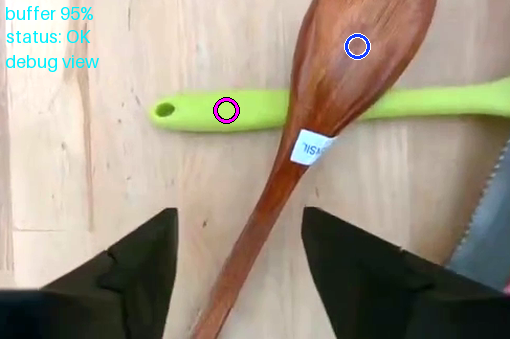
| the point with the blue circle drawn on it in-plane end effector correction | Right by 0.039 m and up by 0.053 m |
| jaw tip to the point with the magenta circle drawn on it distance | 0.049 m |
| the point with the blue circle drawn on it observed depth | 0.112 m |
